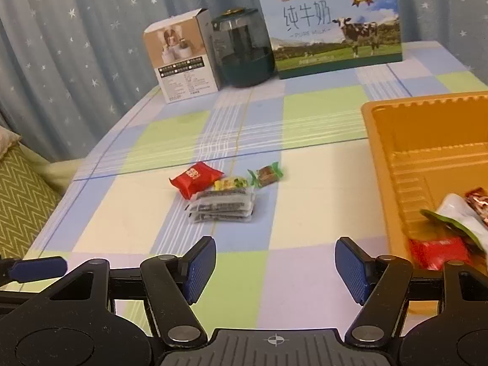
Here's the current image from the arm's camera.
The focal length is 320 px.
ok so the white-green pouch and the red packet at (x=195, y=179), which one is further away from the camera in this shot red packet
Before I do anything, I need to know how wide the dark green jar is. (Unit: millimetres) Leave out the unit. 119
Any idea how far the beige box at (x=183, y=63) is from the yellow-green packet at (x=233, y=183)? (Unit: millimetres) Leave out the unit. 389
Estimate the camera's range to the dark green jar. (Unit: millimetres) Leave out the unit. 636
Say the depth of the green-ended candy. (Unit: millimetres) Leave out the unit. 398
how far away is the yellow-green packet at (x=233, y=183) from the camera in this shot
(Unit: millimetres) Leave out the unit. 403
